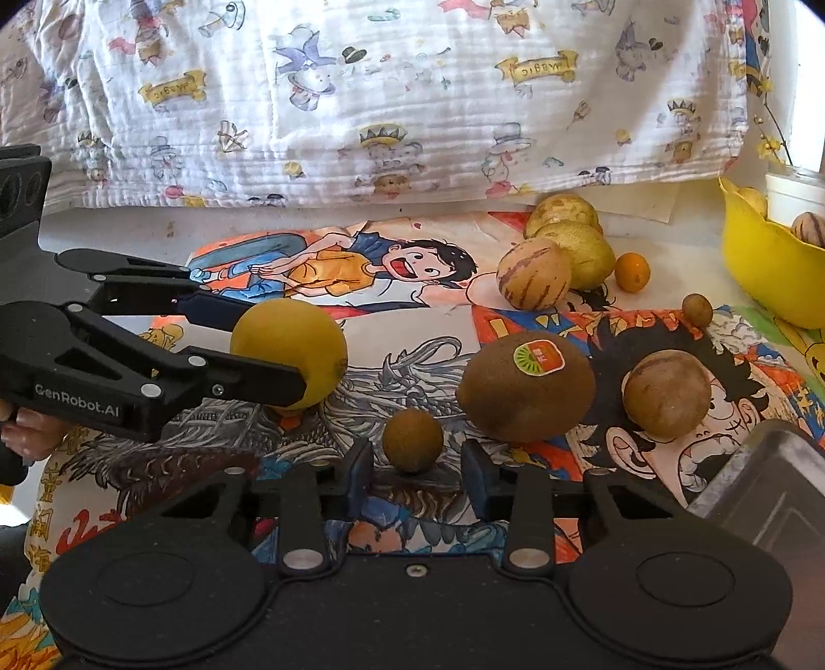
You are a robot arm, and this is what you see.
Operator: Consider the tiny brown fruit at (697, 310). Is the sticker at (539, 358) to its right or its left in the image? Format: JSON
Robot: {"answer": "left"}
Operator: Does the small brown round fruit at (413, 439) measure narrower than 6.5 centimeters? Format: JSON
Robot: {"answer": true}
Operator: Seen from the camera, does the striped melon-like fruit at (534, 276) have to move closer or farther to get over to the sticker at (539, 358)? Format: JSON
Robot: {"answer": "closer"}
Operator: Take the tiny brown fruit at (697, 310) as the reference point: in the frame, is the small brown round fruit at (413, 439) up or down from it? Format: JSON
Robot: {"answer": "down"}
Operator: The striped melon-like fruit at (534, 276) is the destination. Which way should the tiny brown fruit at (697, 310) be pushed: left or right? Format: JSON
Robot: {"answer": "left"}
